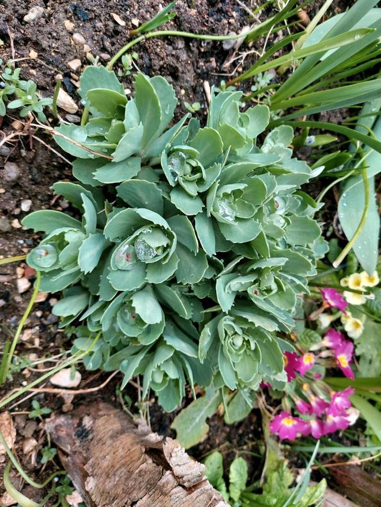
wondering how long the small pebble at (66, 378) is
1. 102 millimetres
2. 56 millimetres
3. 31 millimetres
3
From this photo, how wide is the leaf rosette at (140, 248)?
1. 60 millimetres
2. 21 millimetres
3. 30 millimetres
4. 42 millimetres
1
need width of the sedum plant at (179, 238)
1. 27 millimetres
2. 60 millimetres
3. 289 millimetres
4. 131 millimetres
3
